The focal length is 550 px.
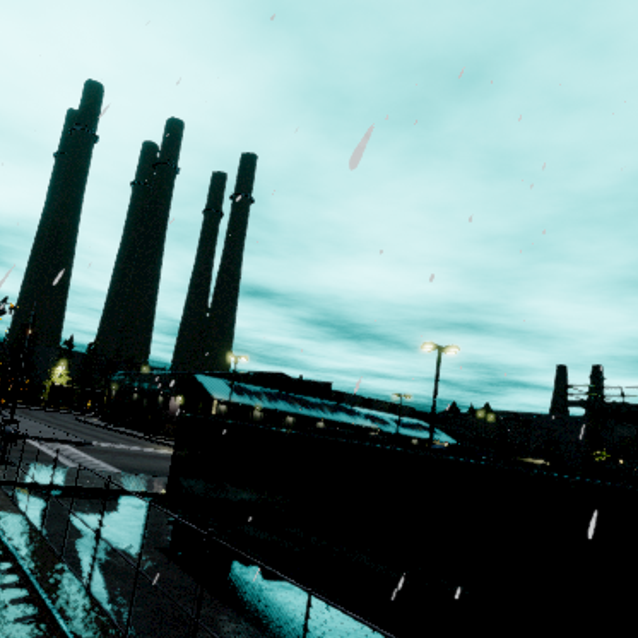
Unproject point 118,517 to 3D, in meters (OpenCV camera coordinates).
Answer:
(-7.11, 7.07, 18.08)

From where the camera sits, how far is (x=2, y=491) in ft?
55.5

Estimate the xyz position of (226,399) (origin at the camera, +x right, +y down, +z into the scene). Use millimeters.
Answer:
(-10196, 8871, 56790)

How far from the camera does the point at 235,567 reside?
48.3ft

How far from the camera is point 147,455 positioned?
40721mm

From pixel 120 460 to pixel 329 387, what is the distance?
140ft

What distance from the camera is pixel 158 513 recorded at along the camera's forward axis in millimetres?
19983

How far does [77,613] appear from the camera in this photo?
8.33 meters

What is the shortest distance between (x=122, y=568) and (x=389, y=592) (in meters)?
7.15

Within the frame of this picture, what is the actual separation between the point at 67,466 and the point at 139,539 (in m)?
14.0

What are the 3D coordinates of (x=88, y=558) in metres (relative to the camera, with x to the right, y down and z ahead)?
(-5.37, 5.59, 11.74)

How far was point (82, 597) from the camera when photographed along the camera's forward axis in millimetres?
9151

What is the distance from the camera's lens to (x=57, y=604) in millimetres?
8396

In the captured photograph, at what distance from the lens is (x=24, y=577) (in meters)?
9.02

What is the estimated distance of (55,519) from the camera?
14.8 m
